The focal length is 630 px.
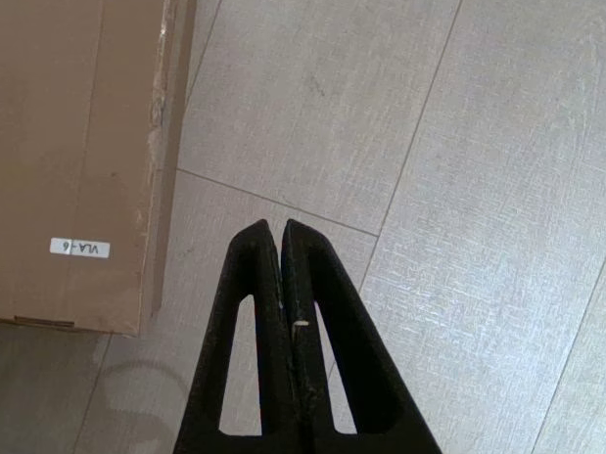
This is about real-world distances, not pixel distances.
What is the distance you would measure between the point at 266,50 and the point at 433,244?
255mm

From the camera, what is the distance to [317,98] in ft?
2.095

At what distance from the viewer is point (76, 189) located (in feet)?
1.445

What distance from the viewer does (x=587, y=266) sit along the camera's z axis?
26.88 inches

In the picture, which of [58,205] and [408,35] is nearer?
[58,205]

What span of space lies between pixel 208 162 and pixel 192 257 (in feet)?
0.314

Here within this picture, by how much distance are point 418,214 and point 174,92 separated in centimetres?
28.9

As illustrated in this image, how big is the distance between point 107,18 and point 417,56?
32.0 centimetres

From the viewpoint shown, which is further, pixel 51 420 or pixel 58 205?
pixel 51 420

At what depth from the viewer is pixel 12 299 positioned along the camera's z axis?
42.7 centimetres

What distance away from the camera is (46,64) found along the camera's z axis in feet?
1.457

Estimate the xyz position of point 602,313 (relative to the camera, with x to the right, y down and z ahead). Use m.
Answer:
(0.305, 0.090, 0.686)

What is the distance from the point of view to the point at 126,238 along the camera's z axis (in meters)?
0.442

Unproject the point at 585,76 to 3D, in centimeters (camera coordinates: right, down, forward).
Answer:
(27.7, -14.8, 67.2)

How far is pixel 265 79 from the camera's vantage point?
2.068ft

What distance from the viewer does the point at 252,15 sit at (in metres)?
0.625

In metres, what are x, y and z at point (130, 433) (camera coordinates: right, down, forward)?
(-0.176, 0.210, 0.615)

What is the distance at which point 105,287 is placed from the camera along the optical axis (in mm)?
437

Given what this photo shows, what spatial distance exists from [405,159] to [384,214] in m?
0.058

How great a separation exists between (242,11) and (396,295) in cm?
32.1

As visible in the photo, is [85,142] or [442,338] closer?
[85,142]
